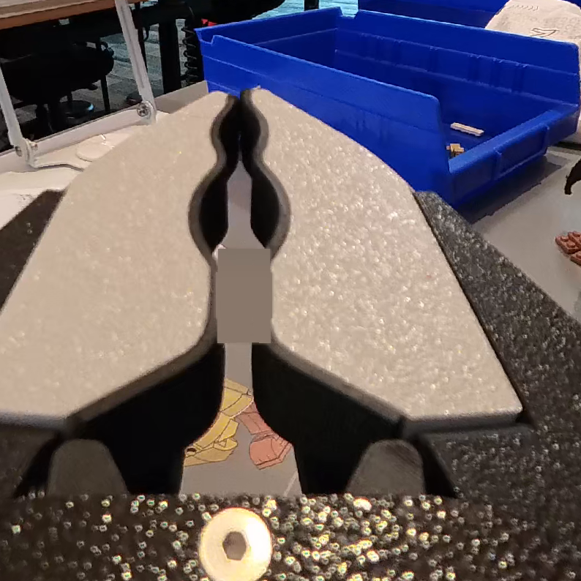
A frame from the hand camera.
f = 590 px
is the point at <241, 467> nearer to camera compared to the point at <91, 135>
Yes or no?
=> Yes
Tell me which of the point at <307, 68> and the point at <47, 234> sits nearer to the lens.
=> The point at <47, 234>
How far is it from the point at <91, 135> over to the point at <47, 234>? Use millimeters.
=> About 542mm
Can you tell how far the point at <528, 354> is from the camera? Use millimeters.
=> About 76mm
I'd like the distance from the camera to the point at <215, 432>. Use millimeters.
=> About 291mm
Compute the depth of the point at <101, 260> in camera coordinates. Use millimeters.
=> About 81mm
